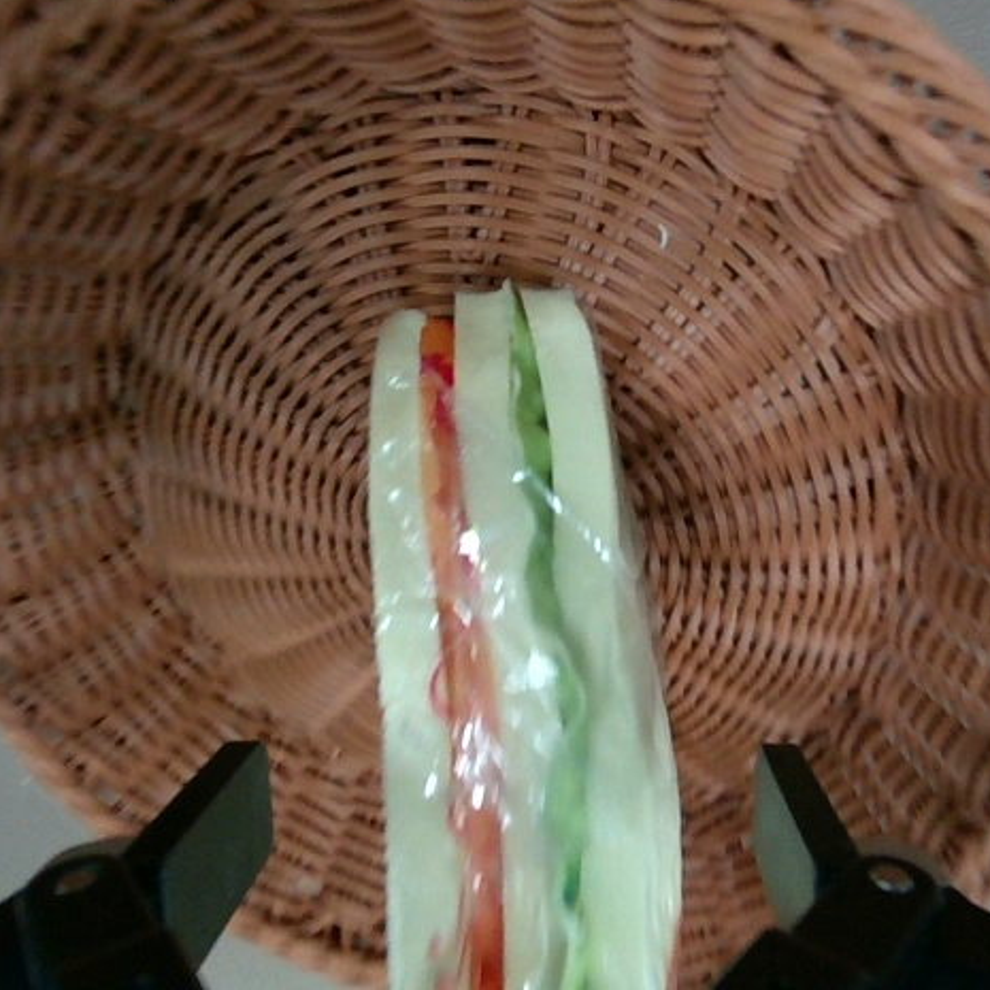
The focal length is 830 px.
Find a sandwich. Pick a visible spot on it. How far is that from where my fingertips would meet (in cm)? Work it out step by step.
Where the fingertips would meet: at (519, 755), depth ≈ 16.3 cm
Sandwich: at (524, 724), depth ≈ 14.6 cm
Ahead = object depth − fingertip depth = 14.6 − 16.3 = -1.7 cm
Right of the fingertips ≈ 0.2 cm
Down from the fingertips ≈ -1.1 cm
Straight-line distance = √(ahead² + right² + down²) = √((-1.7)² + 0.2² + (-1.1)²) = 2.0 cm
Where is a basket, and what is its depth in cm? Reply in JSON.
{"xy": [175, 182], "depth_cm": 19.4}
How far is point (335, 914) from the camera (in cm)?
25.8
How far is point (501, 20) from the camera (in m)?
0.155
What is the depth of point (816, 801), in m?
0.125
